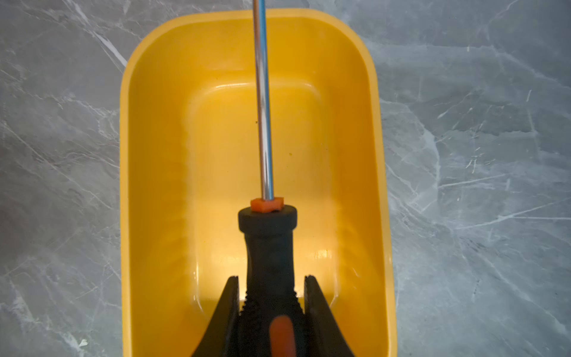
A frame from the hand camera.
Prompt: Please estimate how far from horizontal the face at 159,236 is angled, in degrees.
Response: ~85 deg

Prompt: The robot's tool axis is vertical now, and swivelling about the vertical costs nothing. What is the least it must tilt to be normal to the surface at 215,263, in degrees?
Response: ~1 deg

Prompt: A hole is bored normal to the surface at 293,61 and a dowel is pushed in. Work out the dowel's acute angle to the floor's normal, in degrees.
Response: ~85 deg

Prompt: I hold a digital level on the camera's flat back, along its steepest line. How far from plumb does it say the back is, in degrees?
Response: ~88 deg

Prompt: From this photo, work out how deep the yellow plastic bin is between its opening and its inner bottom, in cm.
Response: ~6.3 cm

